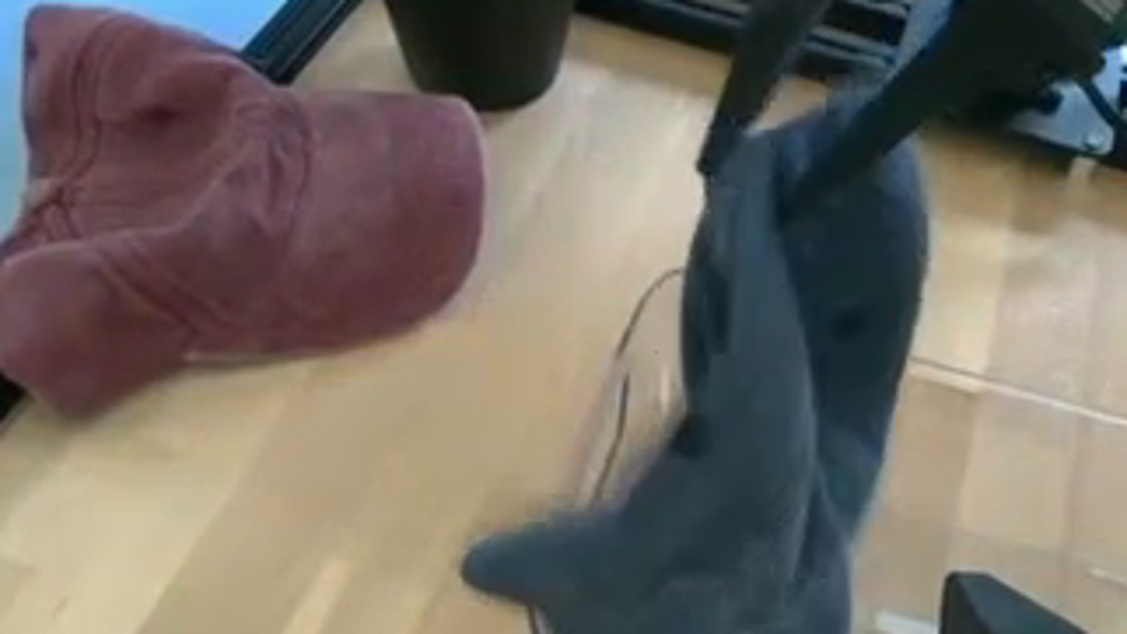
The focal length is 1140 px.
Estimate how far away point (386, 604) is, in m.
0.43
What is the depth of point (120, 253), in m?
0.44
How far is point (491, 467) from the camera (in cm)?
47.7
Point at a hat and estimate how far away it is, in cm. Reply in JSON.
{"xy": [250, 211], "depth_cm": 46.5}
